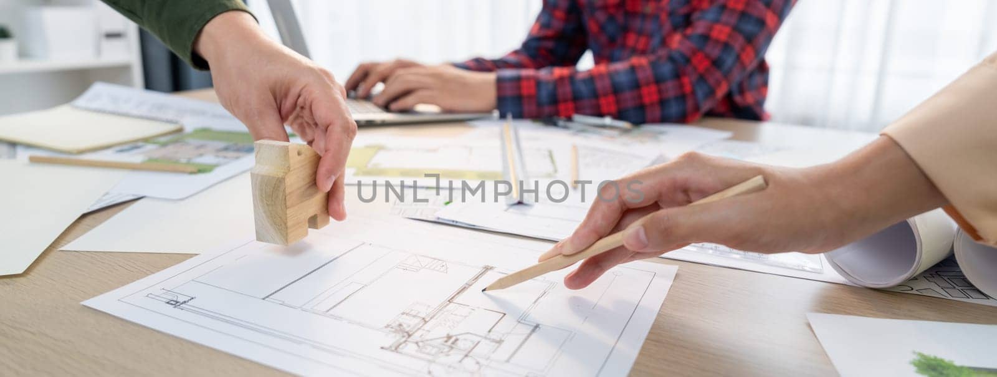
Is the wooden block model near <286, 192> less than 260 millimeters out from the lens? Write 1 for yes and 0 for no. 0
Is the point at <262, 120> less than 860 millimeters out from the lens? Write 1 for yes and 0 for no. 1
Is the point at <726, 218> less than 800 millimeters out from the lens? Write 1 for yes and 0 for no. 1
